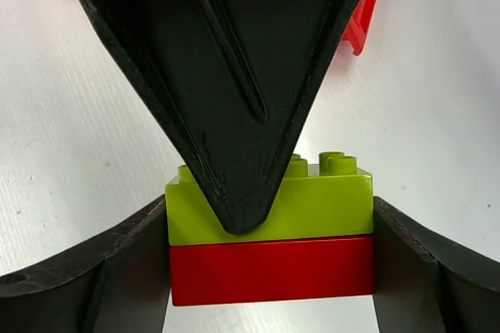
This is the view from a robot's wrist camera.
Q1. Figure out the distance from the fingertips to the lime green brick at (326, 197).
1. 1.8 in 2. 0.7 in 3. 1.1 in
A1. 3

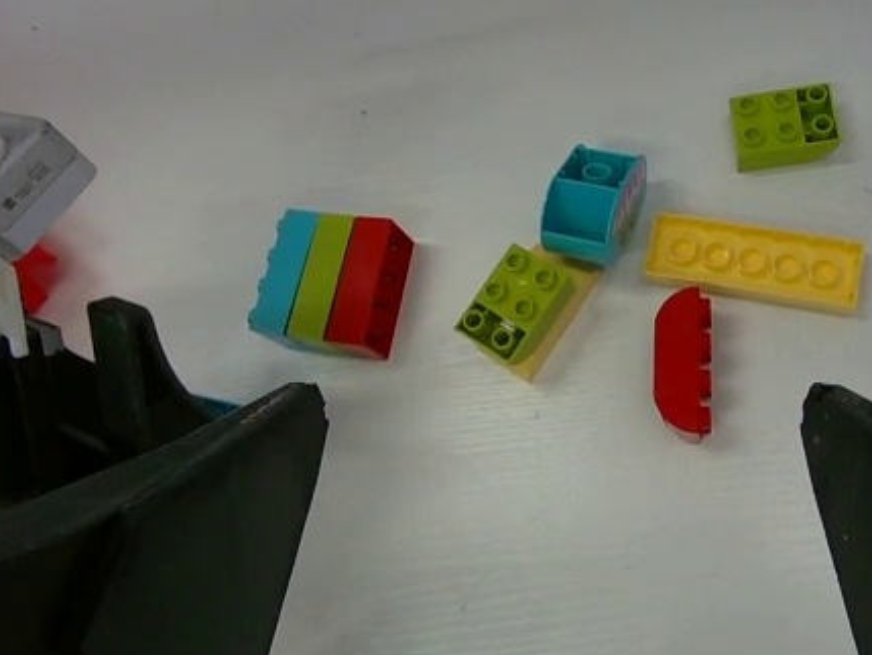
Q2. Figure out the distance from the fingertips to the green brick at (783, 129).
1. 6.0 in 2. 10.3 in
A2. 2

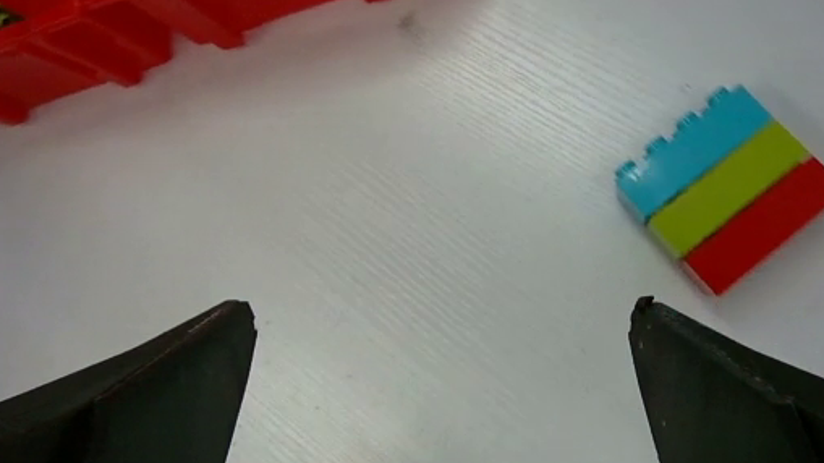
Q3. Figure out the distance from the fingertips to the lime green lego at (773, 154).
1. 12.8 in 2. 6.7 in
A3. 2

